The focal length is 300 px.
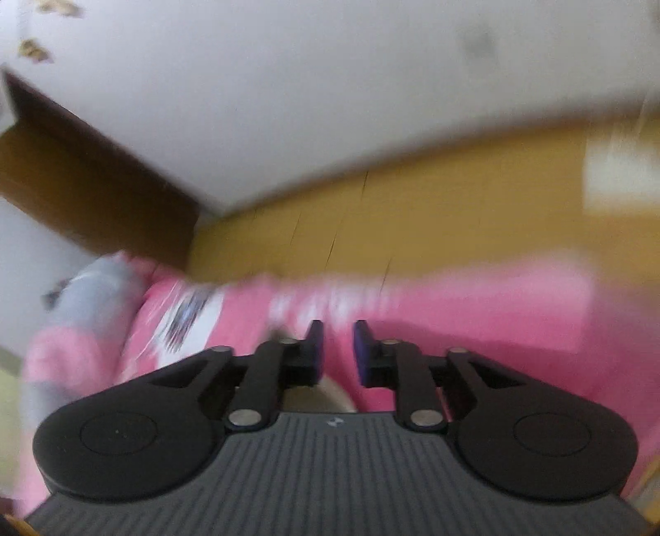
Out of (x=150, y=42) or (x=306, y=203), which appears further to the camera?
(x=306, y=203)

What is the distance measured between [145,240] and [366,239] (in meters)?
1.589

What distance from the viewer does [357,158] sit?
1019 millimetres

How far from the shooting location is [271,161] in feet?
3.832

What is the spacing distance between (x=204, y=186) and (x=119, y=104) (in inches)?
26.03

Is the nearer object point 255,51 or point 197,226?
point 255,51

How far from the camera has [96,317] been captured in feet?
1.923

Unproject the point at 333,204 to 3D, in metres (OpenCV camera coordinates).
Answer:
(-0.003, -0.213, 1.263)

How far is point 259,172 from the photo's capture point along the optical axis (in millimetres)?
1256

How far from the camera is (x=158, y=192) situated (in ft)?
6.365

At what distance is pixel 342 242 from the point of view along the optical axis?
1.090 metres

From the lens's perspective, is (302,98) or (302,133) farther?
(302,133)

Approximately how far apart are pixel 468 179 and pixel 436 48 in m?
0.417

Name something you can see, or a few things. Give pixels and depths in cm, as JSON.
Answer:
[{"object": "yellow floor", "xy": [412, 222], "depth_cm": 92.0}]

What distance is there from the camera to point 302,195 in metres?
1.349

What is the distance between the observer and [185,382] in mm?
72

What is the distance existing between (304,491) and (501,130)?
0.904 metres

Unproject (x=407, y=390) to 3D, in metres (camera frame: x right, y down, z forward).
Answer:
(0.018, 0.032, 0.068)
